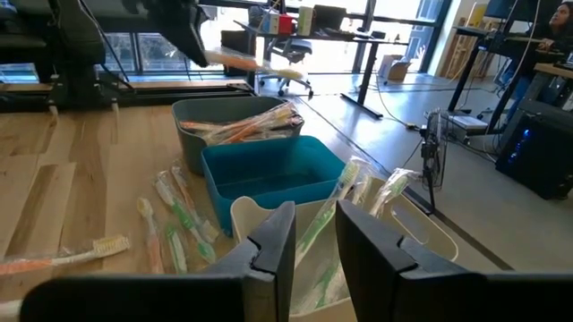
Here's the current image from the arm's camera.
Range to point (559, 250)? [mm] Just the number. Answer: 1669
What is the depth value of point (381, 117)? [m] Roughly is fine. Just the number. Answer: 3.13
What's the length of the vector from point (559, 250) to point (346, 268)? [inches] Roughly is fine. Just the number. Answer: 89
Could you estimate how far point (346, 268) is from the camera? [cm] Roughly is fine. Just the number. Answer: 9
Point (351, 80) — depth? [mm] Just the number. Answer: 4082
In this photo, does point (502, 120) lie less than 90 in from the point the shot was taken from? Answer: No
